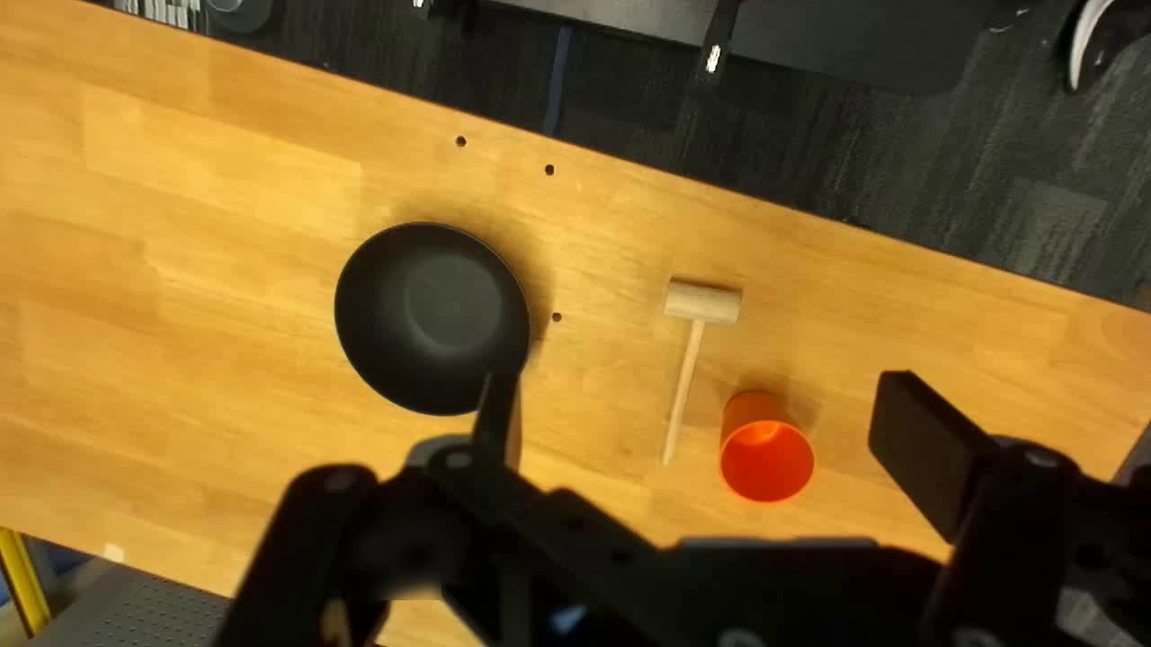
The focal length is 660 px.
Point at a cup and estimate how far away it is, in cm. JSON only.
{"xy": [765, 447], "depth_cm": 61.5}
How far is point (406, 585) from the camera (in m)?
0.115
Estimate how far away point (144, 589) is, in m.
1.383
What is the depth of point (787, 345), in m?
0.588
